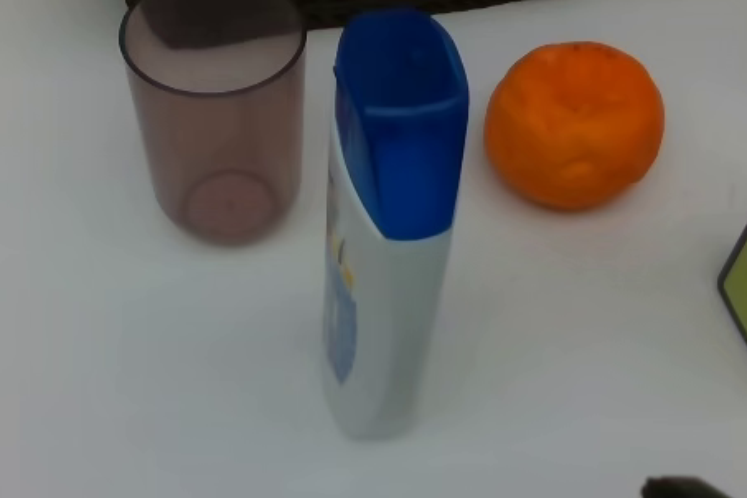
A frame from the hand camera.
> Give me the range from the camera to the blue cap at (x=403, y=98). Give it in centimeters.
around 25.7 centimeters
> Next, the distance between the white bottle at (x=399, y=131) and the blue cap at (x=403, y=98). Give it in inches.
around 0.4 inches
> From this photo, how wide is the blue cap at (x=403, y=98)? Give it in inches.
around 1.4 inches
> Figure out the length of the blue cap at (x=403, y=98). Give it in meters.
around 0.063 meters
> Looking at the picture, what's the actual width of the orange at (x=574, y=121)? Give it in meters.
around 0.072 meters
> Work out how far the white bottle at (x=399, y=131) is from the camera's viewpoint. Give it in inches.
around 10.0 inches
